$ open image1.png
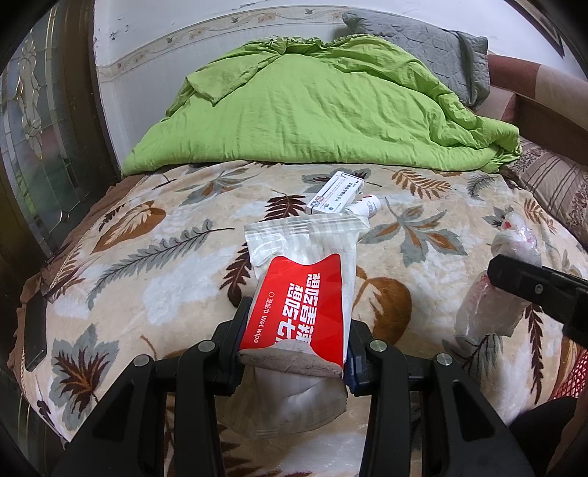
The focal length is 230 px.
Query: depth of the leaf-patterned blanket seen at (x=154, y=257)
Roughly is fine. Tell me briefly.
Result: Depth: 11 inches.
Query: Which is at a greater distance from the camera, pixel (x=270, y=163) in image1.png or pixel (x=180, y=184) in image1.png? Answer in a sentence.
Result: Pixel (x=270, y=163) in image1.png, it's more distant.
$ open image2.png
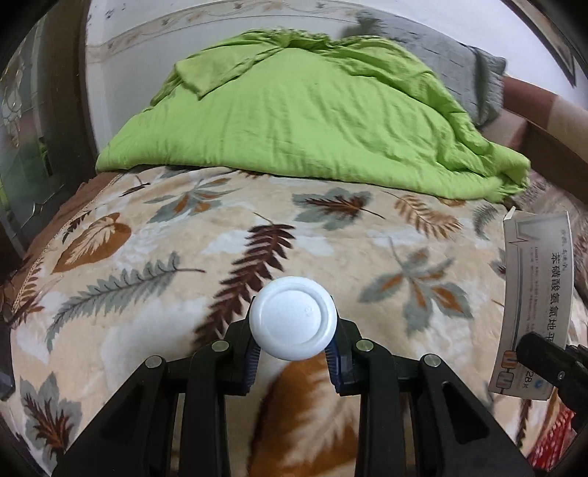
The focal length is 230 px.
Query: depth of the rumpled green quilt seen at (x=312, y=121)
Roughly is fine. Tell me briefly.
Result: 18 inches, roughly.
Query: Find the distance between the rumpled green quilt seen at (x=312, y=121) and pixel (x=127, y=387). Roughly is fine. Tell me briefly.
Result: Just about 21 inches.
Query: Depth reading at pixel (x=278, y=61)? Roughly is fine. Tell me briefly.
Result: Depth: 18 inches.
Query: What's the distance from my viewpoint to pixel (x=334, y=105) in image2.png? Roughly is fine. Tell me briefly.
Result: Looks like 18 inches.
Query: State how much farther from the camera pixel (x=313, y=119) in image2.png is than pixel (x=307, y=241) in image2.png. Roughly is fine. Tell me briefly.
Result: Roughly 6 inches.
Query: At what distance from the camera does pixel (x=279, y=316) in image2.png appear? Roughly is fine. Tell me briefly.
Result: Maybe 3 inches.
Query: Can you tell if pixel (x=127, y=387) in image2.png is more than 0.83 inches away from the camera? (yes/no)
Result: Yes.
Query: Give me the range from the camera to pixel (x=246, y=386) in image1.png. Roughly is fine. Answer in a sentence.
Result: It's roughly 3 inches from the lens.
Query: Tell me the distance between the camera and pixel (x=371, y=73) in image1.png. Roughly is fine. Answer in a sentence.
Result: It's 22 inches away.
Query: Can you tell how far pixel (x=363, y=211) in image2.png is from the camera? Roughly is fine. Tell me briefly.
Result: Approximately 15 inches.
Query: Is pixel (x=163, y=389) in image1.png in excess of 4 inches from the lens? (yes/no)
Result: No.
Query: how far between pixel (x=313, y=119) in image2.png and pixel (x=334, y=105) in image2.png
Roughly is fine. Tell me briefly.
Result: Straight line: 3 inches.
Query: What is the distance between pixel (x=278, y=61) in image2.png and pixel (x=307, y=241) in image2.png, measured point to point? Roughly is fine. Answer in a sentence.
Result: It's about 20 inches.
